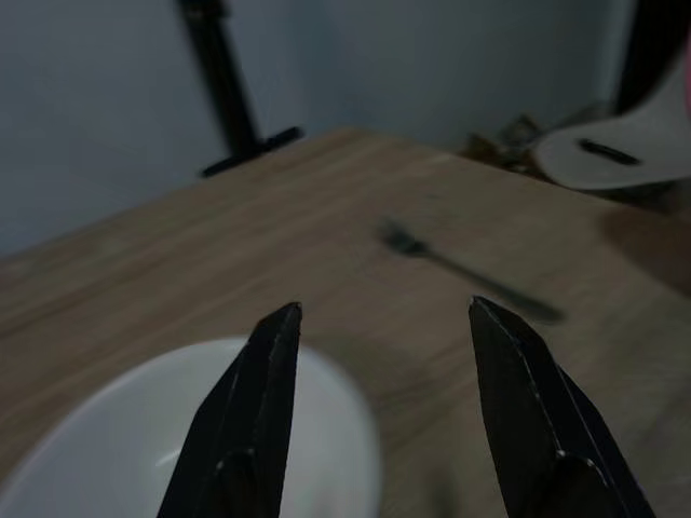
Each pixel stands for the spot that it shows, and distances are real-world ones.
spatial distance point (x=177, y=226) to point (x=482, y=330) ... 43.7 cm
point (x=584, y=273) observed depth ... 31.7 cm
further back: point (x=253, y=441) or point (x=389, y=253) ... point (x=389, y=253)
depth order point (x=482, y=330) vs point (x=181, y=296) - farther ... point (x=181, y=296)
